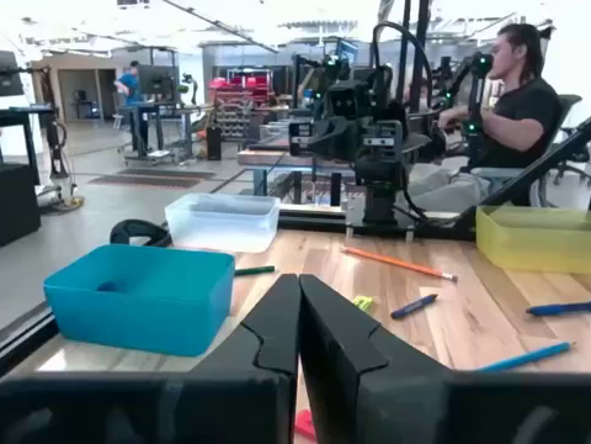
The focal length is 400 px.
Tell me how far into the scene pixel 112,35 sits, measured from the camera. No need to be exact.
The depth is 4.4m.
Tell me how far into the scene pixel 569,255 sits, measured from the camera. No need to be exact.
The depth is 0.6m.
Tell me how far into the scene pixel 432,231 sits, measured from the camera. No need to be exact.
The depth is 0.8m.
